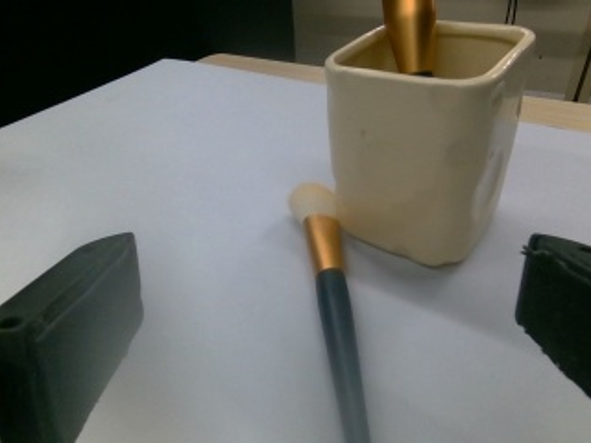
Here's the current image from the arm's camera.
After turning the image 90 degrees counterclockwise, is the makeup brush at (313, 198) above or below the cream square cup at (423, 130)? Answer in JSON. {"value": "below"}
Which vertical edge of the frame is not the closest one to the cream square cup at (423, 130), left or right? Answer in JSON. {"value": "left"}
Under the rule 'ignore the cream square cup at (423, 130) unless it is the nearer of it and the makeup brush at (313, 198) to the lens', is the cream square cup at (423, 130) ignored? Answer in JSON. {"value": "no"}
